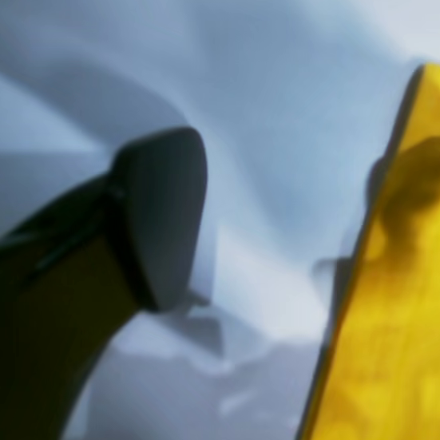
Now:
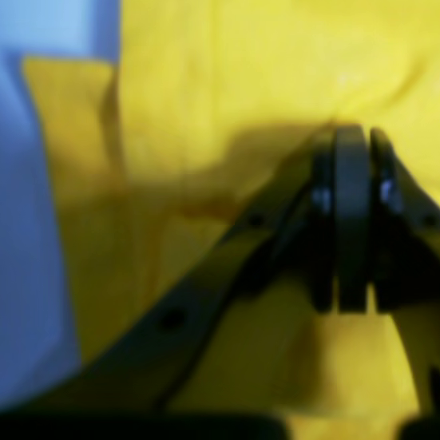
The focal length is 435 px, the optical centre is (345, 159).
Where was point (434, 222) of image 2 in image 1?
on the gripper
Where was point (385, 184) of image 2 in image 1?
on the gripper
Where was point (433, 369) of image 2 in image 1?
on the gripper
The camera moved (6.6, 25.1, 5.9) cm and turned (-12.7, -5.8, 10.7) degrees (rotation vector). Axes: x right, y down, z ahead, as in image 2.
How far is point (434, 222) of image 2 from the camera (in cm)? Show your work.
In image 1: it moves with the camera, so can't triangulate
Depth by eye: about 8.5 cm
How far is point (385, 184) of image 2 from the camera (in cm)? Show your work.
In image 1: it moves with the camera, so can't triangulate
Depth by eye: about 9.3 cm
